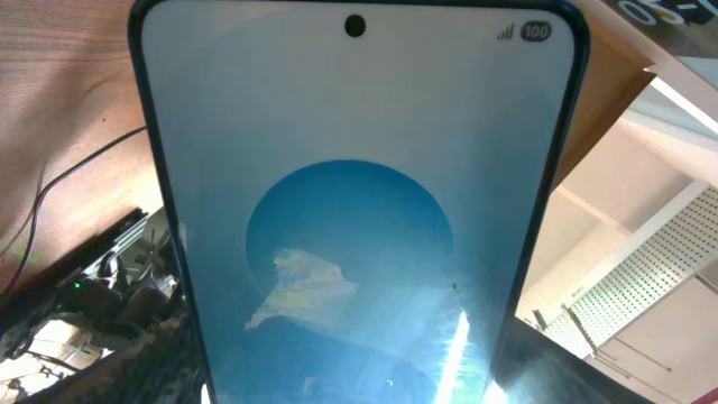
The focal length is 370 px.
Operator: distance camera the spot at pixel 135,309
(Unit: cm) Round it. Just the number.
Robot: 51
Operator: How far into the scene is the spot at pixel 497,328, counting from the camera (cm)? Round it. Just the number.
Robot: 9
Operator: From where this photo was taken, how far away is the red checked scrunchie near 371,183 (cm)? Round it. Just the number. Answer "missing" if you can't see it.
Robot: missing
